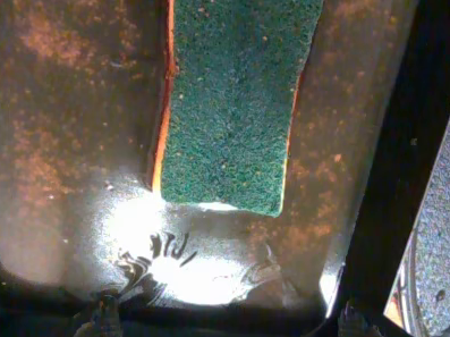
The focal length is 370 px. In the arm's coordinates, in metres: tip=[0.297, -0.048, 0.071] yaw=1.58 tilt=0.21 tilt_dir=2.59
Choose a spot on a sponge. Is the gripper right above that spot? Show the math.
Sponge: at (242, 23)
Going straight down, the gripper lands at: (210, 214)
Error right in the picture ≈ 0.009 m
Error up in the picture ≈ 0.077 m
Picture right, in the arm's axes = (cos(yaw), sin(yaw)) = (cos(1.58), sin(1.58)) = (-0.009, 1.000)
Picture up, in the arm's axes = (-sin(yaw), cos(yaw)) = (-1.000, -0.009)
Move = error right × picture right + error up × picture up = 0.009 × (-0.009, 1.000) + 0.077 × (-1.000, -0.009) = (-0.077, 0.008) m
Target = tip + move = (0.297, -0.048) + (-0.077, 0.008) = (0.220, -0.040) m
Distance to move = √((-0.077)² + 0.008²) = 0.077 m
Lined up (within 0.02 m)? 0.077 ≥ 0.02, so no
